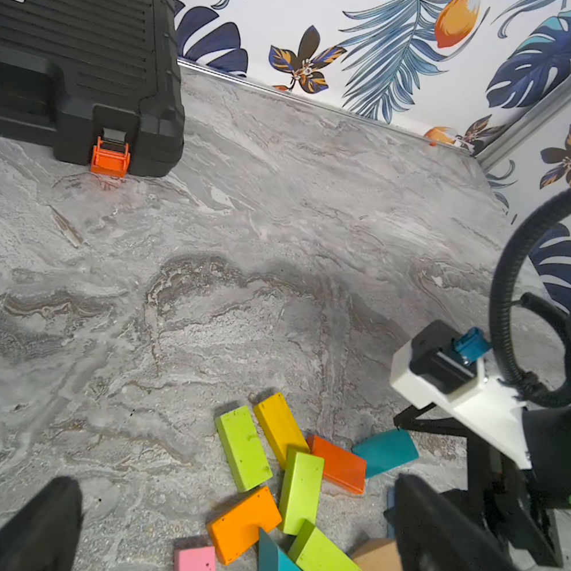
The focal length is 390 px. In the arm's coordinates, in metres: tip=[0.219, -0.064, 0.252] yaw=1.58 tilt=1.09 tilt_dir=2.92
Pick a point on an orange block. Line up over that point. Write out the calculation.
Orange block: pixel (234, 530)
Spot straight below the gripper: (105, 531)
Error right in the image ≈ 0.097 m
Error up in the image ≈ 0.002 m
Image right, in the arm's axes = (cos(yaw), sin(yaw)) = (cos(1.58), sin(1.58)) = (-0.009, 1.000)
Image up, in the arm's axes = (-sin(yaw), cos(yaw)) = (-1.000, -0.009)
Move = error right · image right + error up · image up = 0.097 · (-0.009, 1.000) + 0.002 · (-1.000, -0.009) = (-0.003, 0.097) m
Target = tip + move = (0.219, -0.064) + (-0.003, 0.097) = (0.216, 0.033) m
Length of the move = √((-0.003)² + 0.097²) = 0.097 m
Already lined up (within 0.02 m)? 0.097 ≥ 0.02, so no
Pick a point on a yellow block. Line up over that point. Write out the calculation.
Yellow block: pixel (272, 412)
Spot straight below the gripper: (105, 531)
Error right in the image ≈ 0.135 m
Error up in the image ≈ 0.093 m
Image right, in the arm's axes = (cos(yaw), sin(yaw)) = (cos(1.58), sin(1.58)) = (-0.009, 1.000)
Image up, in the arm's axes = (-sin(yaw), cos(yaw)) = (-1.000, -0.009)
Move = error right · image right + error up · image up = 0.135 · (-0.009, 1.000) + 0.093 · (-1.000, -0.009) = (-0.094, 0.134) m
Target = tip + move = (0.219, -0.064) + (-0.094, 0.134) = (0.125, 0.070) m
Length of the move = √((-0.094)² + 0.134²) = 0.164 m
Already lined up (within 0.02 m)? 0.164 ≥ 0.02, so no
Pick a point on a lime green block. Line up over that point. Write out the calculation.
Lime green block: pixel (249, 465)
Spot straight below the gripper: (105, 531)
Error right in the image ≈ 0.111 m
Error up in the image ≈ 0.048 m
Image right, in the arm's axes = (cos(yaw), sin(yaw)) = (cos(1.58), sin(1.58)) = (-0.009, 1.000)
Image up, in the arm's axes = (-sin(yaw), cos(yaw)) = (-1.000, -0.009)
Move = error right · image right + error up · image up = 0.111 · (-0.009, 1.000) + 0.048 · (-1.000, -0.009) = (-0.049, 0.111) m
Target = tip + move = (0.219, -0.064) + (-0.049, 0.111) = (0.170, 0.047) m
Length of the move = √((-0.049)² + 0.111²) = 0.121 m
Already lined up (within 0.02 m)? 0.121 ≥ 0.02, so no
